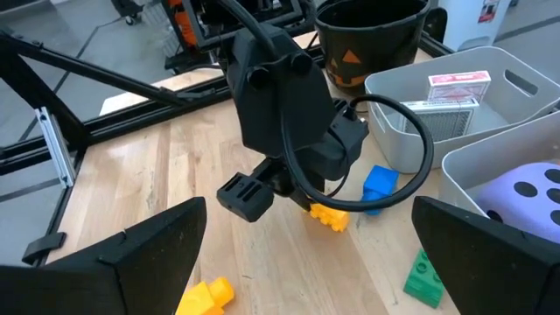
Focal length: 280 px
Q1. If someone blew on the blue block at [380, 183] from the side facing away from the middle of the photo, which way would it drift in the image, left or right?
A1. Left.

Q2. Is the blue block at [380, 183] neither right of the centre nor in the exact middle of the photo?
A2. No.

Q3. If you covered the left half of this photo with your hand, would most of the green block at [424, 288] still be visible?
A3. Yes.

